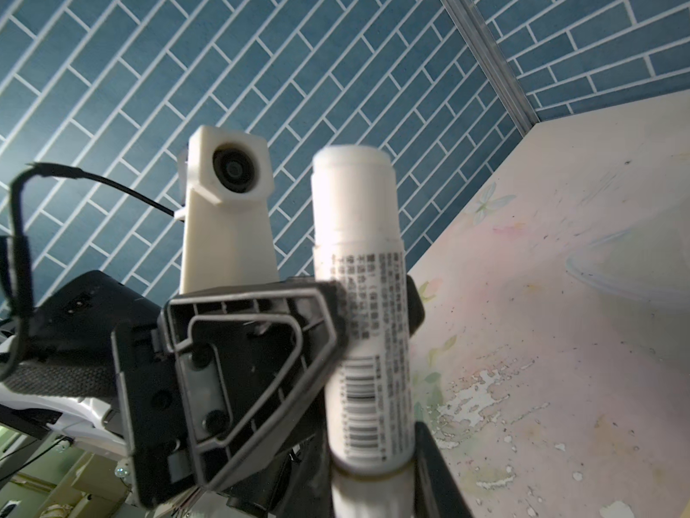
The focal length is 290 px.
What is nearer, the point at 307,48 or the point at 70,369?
the point at 70,369

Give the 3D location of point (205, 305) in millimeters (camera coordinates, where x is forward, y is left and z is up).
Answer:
(99, 45, -15)

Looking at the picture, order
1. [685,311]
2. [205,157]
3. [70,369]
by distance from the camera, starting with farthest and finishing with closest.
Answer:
[685,311], [70,369], [205,157]

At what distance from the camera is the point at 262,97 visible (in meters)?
0.573

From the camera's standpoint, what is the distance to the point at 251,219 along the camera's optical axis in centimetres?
13.7

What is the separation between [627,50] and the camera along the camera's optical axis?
0.422 metres

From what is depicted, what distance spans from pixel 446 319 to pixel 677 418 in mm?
276

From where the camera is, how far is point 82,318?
157 mm

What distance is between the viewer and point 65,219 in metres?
0.566

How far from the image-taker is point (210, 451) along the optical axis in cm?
9.0

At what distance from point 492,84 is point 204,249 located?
0.734 m

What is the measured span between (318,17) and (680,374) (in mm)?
687

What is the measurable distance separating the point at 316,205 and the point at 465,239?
541mm

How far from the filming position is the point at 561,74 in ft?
1.740

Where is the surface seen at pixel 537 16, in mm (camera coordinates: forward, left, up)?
(495, -336, 393)

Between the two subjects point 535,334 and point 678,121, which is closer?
point 535,334

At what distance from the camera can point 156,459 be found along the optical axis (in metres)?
0.098

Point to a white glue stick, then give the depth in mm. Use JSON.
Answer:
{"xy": [360, 314], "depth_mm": 65}
